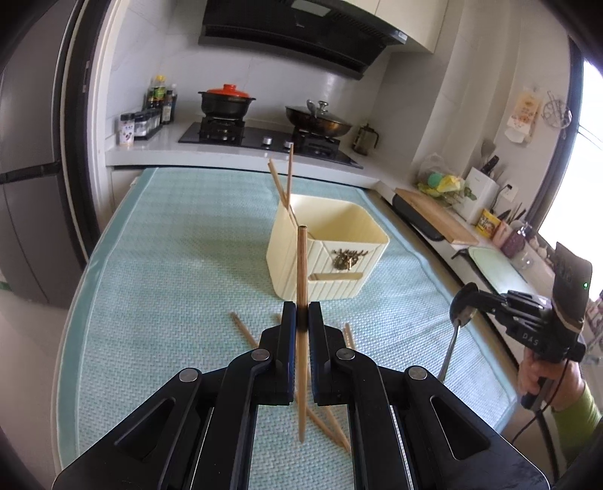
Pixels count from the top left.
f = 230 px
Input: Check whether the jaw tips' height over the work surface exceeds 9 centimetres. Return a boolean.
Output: True.
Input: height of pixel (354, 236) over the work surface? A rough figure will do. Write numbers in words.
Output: Eight centimetres.
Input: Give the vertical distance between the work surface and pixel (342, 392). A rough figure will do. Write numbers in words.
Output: Twenty-two centimetres.
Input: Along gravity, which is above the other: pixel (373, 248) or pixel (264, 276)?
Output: Pixel (373, 248).
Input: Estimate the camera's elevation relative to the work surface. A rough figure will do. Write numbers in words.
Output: Twenty-eight centimetres.
